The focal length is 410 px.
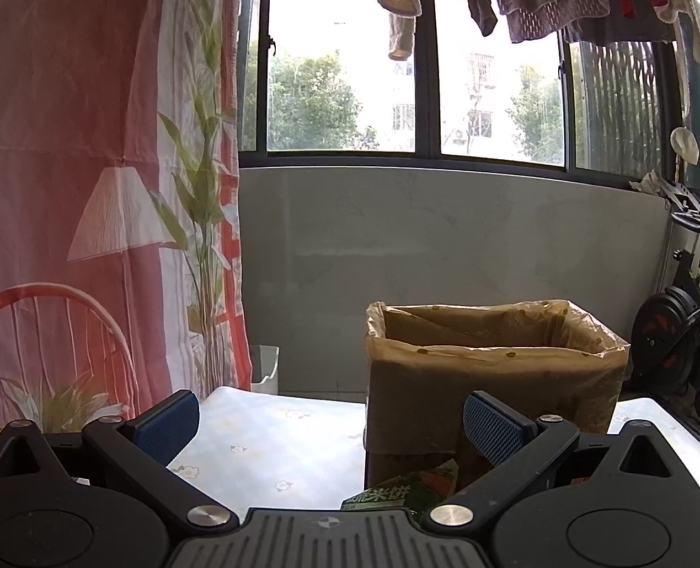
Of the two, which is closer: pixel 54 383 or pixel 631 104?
pixel 54 383

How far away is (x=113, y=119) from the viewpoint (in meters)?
0.47

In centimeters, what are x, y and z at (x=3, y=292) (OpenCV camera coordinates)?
(-33.9, 0.5, 29.9)

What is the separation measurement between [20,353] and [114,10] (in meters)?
0.47

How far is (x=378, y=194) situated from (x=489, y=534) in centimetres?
165.4

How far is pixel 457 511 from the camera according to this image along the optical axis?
6.2 cm

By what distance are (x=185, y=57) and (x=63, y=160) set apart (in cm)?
38.7

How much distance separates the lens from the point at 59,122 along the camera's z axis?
14.25 inches

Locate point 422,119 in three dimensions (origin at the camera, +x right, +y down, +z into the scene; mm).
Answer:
(329, -738, 1736)

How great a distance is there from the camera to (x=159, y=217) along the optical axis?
2.030 ft

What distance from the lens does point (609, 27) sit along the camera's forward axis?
115.1 centimetres

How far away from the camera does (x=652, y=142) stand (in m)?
1.81

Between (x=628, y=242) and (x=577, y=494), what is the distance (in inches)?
85.38

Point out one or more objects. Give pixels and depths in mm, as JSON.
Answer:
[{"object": "table", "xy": [282, 448], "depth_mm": 598}, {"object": "green packet", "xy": [401, 492], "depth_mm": 368}]

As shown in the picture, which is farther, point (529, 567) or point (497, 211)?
point (497, 211)

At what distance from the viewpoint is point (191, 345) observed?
2.478ft

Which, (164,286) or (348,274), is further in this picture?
(348,274)

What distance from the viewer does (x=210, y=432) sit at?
0.63 m
